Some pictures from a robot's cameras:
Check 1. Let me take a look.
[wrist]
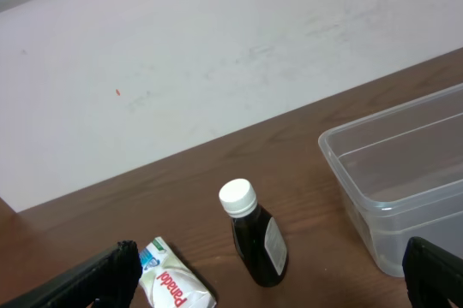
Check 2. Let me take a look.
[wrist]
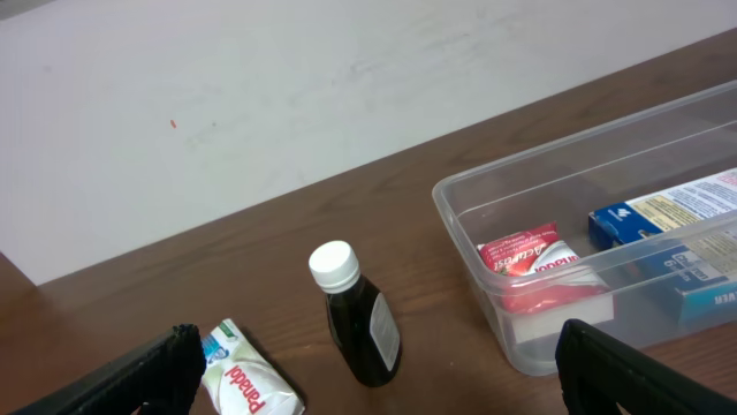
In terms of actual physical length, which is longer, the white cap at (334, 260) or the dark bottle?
dark bottle

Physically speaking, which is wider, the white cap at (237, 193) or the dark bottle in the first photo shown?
dark bottle

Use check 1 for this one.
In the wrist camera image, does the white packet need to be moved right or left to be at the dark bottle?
right

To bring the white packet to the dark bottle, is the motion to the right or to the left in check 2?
right

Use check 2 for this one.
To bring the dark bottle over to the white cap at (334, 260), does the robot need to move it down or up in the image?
up

